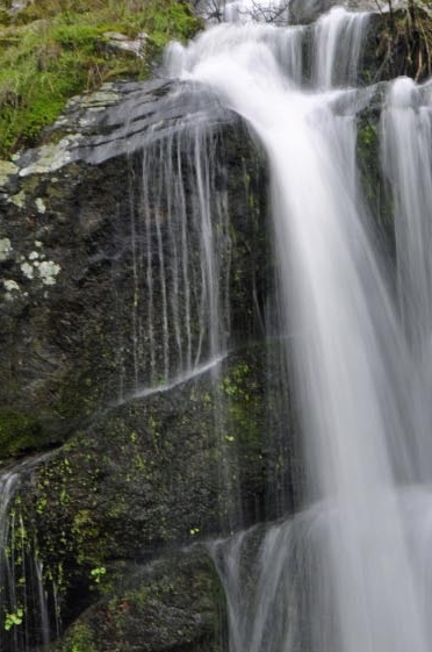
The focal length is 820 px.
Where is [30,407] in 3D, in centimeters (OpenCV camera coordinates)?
(-125, 55, 549)

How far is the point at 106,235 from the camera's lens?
18.9ft

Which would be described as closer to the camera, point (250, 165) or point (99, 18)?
point (250, 165)

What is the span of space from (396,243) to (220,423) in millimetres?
1902

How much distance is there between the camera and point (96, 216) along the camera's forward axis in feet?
19.0

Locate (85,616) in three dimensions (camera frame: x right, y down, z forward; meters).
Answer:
(-0.73, 1.63, 4.56)

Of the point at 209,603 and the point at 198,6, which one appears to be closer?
the point at 209,603

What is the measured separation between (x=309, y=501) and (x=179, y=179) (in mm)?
2410

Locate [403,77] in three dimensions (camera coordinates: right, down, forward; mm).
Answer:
(1618, -2144, 7071)

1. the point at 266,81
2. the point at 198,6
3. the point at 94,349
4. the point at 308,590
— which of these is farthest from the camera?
the point at 198,6

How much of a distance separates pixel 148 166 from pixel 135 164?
0.09 meters

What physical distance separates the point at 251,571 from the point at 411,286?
7.56 ft

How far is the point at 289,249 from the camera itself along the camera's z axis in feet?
19.3

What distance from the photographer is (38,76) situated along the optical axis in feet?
21.7

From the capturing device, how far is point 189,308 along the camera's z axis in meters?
5.68

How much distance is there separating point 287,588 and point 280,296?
2.08m

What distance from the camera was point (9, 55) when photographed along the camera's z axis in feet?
23.4

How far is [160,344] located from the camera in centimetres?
562

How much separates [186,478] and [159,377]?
861 mm

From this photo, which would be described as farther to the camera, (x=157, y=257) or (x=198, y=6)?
(x=198, y=6)

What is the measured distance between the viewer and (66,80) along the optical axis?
21.9 ft

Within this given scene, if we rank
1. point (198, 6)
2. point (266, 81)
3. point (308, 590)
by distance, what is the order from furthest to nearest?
point (198, 6), point (266, 81), point (308, 590)

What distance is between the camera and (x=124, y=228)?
5768mm
